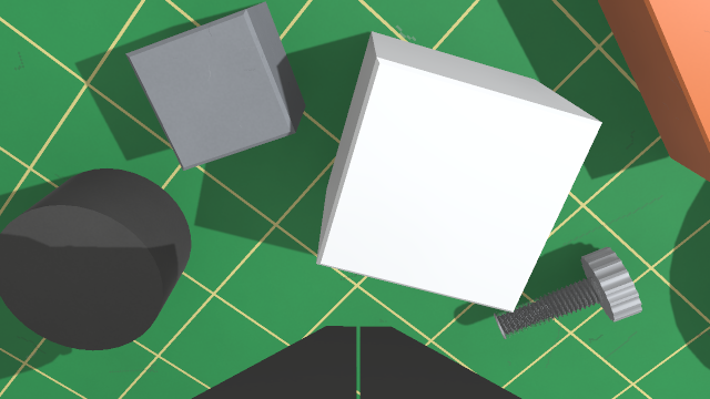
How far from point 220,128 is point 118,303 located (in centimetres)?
6.8

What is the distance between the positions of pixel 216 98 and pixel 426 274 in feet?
0.232

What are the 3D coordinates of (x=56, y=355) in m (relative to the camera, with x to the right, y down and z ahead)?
(-0.118, 0.062, 0.218)

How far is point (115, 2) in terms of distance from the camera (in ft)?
0.546

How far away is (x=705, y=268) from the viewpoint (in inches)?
7.92

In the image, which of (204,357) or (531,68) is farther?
(204,357)

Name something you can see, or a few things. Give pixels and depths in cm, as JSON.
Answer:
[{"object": "block", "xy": [221, 87], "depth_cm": 14.3}, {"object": "bolt", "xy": [597, 288], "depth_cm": 18.6}, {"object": "cylinder", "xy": [94, 259], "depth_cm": 16.5}, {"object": "cube", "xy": [449, 174], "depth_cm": 13.0}]

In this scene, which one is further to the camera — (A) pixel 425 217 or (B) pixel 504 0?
(B) pixel 504 0

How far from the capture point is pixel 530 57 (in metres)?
0.172

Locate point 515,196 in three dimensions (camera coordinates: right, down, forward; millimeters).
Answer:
(38, -1, 132)

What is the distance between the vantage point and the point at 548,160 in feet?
0.422

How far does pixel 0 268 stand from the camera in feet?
0.546

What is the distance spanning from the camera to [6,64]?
0.174 metres

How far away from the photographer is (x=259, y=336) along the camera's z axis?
214 mm

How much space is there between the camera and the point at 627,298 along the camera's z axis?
17.8 cm

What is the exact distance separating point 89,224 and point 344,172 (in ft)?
0.268

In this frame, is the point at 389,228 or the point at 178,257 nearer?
the point at 389,228

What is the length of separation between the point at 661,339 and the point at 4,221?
247 mm
